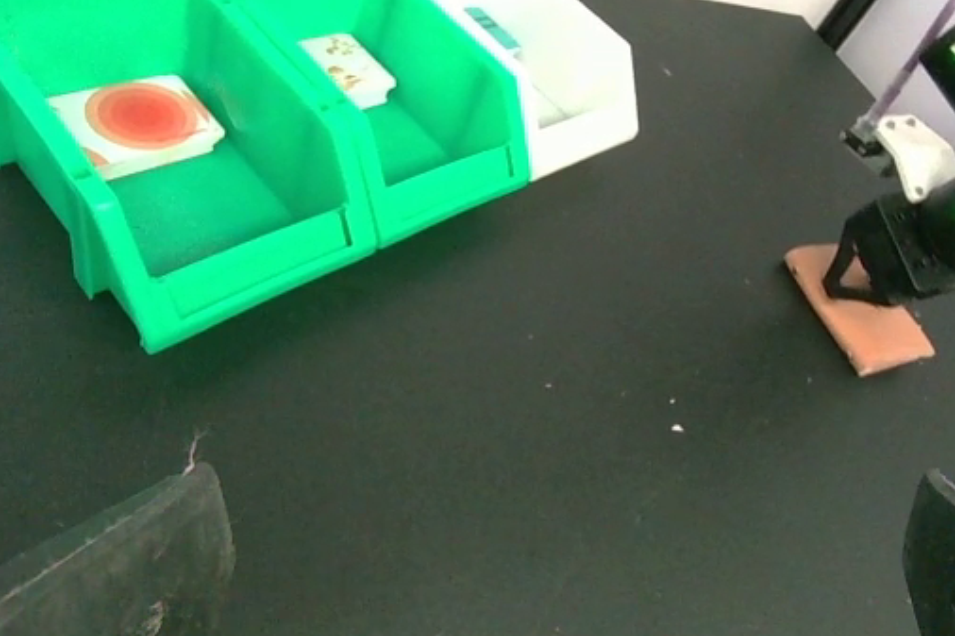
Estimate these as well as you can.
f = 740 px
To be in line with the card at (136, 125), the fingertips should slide 0.236 meters left.
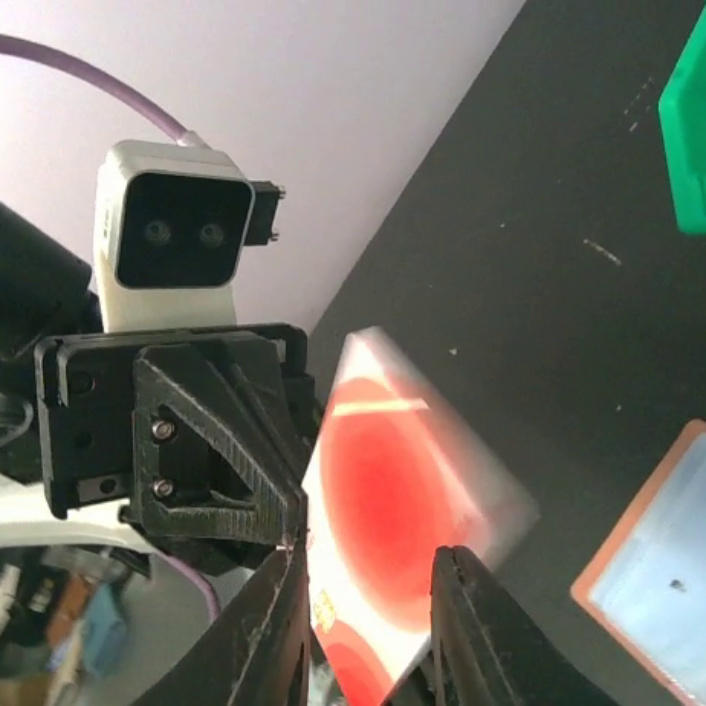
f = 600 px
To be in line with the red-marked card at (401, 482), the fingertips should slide 0.007 meters right.
